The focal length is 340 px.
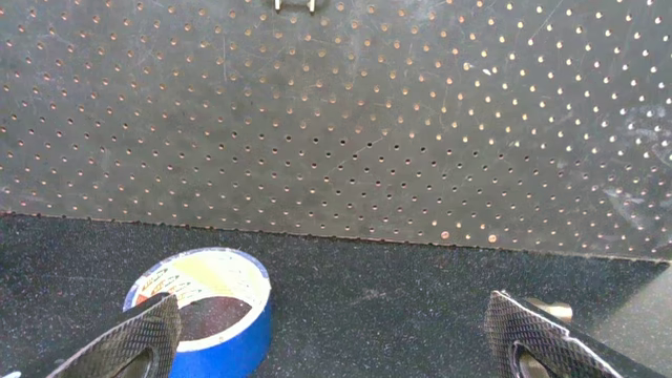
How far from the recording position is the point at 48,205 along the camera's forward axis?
0.356 metres

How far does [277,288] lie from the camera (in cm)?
30.3

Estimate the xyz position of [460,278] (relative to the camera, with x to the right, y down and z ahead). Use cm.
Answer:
(12.2, 8.4, 33.2)

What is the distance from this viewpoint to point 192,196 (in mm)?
352

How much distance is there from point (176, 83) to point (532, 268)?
0.391m

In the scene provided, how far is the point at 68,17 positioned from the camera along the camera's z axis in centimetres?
29.0

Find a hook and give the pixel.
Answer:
(312, 5)

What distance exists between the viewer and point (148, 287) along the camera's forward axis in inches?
9.24

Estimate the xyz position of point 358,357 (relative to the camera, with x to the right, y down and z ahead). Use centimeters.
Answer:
(1.8, 12.2, 25.2)

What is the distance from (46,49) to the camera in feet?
0.982

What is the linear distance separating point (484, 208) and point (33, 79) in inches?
17.53

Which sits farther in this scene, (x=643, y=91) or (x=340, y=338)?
(x=643, y=91)

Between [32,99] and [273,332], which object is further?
[32,99]

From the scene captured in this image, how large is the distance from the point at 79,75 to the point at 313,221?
0.254 metres

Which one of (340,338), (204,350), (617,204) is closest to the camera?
(204,350)

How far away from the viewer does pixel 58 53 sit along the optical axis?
300mm

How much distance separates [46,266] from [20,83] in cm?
16.7

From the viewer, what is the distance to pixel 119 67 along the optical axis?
30.5 centimetres
